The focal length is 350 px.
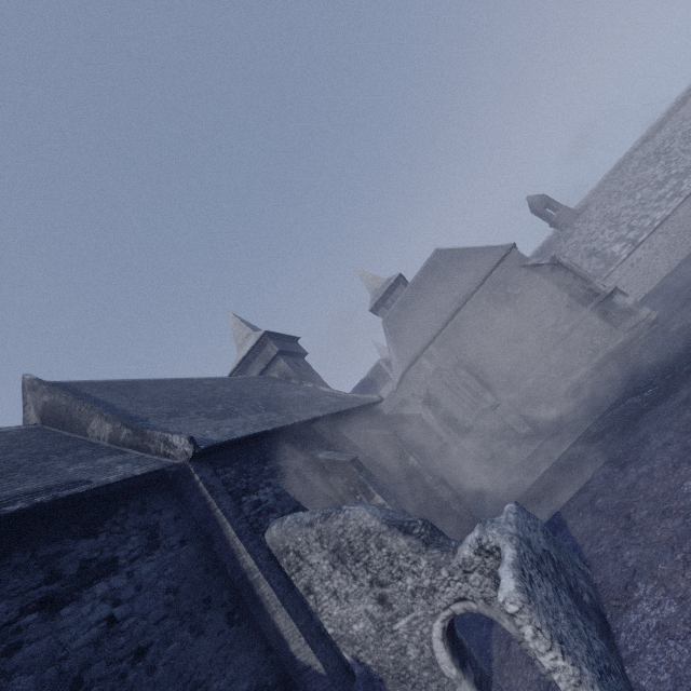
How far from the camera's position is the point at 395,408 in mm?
28297

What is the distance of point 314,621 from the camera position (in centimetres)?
687

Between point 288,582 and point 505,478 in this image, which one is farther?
point 505,478

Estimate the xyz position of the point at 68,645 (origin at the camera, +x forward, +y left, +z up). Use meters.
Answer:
(4.86, 3.89, -4.21)

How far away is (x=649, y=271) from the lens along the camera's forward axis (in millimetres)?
25781

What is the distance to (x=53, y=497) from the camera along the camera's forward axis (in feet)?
18.6

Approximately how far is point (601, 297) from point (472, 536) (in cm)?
1604

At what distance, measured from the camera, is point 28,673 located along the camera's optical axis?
4430 mm

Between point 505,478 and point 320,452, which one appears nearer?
point 320,452

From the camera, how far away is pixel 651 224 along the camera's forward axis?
26031mm

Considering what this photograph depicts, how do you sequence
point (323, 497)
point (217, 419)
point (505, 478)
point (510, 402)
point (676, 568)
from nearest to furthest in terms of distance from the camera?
point (676, 568), point (323, 497), point (217, 419), point (505, 478), point (510, 402)

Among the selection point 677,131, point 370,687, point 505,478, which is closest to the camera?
point 370,687

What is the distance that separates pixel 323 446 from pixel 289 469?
2.43 meters

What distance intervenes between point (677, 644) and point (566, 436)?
1090 centimetres

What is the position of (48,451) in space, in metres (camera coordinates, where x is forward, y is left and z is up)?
(8.07, 6.95, -2.48)

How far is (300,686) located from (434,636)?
2.79m

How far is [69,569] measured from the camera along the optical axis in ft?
18.1

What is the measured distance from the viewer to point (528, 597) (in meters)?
4.26

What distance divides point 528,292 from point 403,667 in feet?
59.4

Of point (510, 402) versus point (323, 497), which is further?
point (510, 402)

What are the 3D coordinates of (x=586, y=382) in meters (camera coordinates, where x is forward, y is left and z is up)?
(17.89, -12.50, -1.93)

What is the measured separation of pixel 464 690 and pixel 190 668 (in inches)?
177

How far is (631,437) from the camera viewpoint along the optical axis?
9.23m
